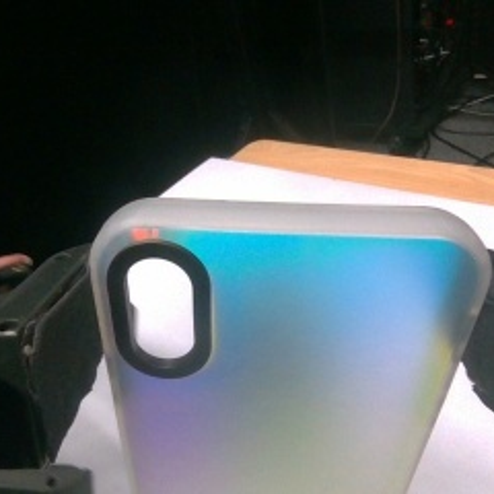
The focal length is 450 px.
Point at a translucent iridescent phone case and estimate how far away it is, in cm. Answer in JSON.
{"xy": [291, 408], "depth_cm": 8.4}
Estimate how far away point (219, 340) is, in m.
0.077
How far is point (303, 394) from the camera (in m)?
0.082
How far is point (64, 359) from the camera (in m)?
0.075
